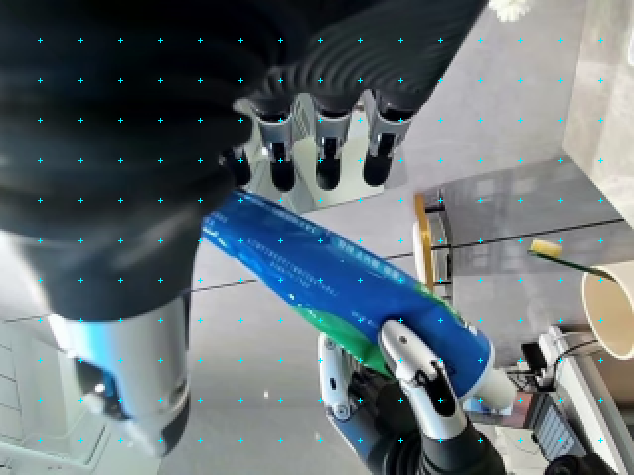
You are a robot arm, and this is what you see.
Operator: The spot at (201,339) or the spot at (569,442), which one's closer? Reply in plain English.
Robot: The spot at (569,442), I think.
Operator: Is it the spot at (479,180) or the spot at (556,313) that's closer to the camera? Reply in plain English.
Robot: I'd say the spot at (479,180).
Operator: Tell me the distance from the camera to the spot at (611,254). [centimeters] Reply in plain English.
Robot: The depth is 65.6 centimeters.
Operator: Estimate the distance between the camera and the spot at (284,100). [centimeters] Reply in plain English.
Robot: 12.2 centimeters, roughly.
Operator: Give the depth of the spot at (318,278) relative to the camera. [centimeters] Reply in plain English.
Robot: That's 18.0 centimeters.
